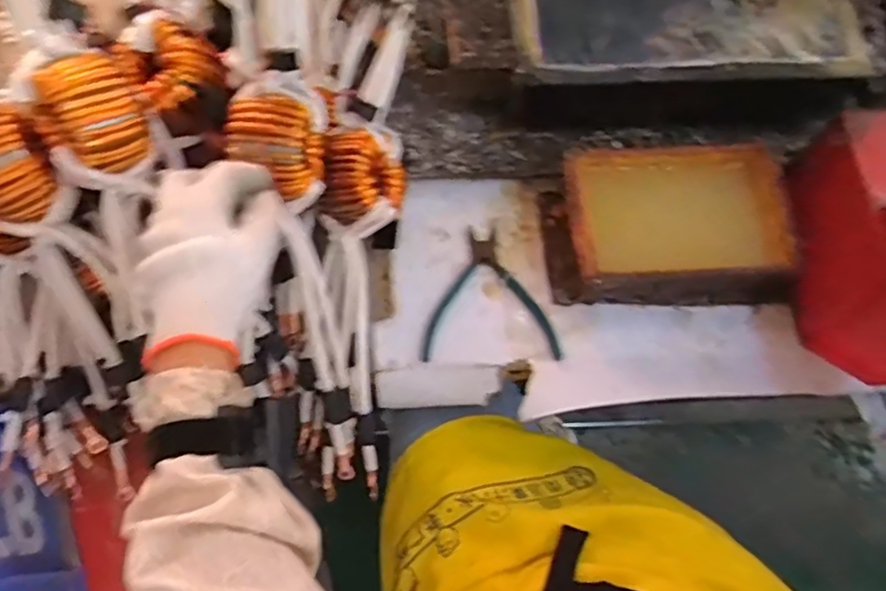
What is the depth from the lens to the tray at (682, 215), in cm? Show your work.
Edges: (540, 232), (793, 223)
Real span parallel to the image plane ≈ 23.6 cm
Span in the image = √((793 − 540)² + (232 − 223)²) = 253 px
Focal length ≈ 640 px
Distance = focal length × real span / span in the image = 640 × 23.6 / 253 = 59.7 cm
